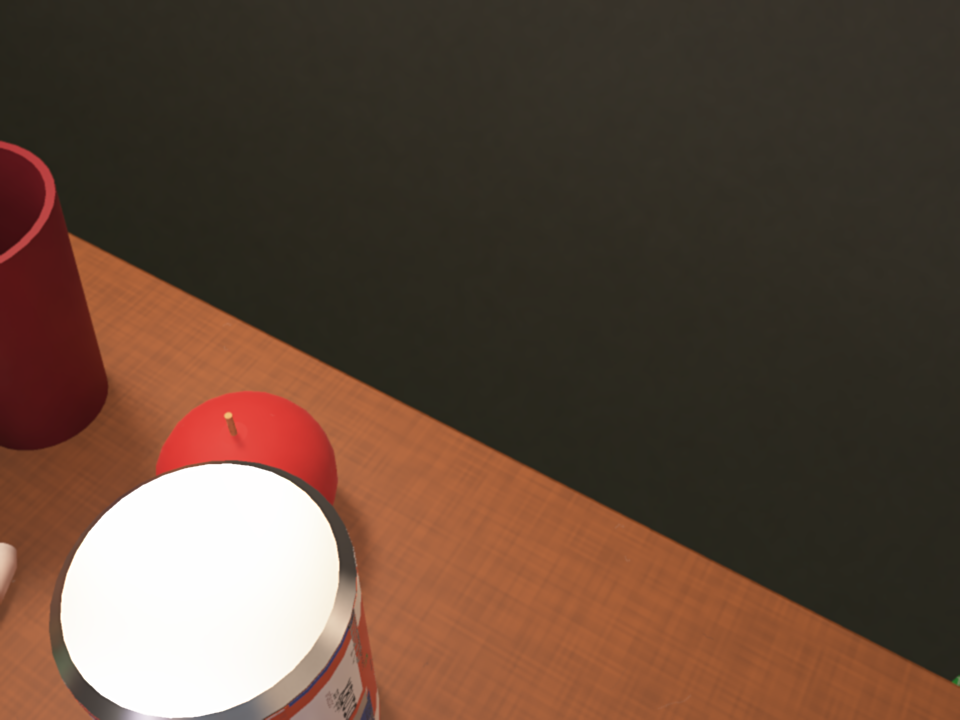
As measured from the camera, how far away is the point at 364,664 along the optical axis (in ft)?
0.85

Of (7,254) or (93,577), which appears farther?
(7,254)

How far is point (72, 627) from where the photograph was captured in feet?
0.72

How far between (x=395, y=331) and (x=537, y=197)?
30.3 centimetres

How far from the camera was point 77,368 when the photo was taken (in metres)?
0.36

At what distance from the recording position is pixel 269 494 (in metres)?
0.24

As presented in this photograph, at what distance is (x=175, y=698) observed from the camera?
0.687ft

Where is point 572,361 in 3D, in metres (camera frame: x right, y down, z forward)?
(0.087, 0.001, 0.883)

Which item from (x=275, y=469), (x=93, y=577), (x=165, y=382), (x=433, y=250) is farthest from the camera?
(x=433, y=250)

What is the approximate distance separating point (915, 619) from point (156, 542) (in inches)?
32.74

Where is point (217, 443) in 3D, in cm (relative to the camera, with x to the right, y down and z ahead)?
(-8.8, 2.8, 31.3)

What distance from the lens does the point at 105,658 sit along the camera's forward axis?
21.5 centimetres

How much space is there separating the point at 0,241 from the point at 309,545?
216 millimetres

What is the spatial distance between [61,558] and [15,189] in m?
0.14

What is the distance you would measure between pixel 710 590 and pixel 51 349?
25.8 cm

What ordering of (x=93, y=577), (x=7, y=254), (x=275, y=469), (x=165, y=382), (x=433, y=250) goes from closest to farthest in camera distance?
(x=93, y=577)
(x=275, y=469)
(x=7, y=254)
(x=165, y=382)
(x=433, y=250)

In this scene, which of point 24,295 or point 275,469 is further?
point 24,295

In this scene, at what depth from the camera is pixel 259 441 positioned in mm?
315

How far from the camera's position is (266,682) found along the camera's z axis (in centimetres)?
21.2

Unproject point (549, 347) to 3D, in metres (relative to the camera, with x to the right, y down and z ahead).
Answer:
(0.066, -0.012, 0.886)

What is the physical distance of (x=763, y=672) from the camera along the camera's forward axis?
0.33m

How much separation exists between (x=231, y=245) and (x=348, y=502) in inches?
29.98
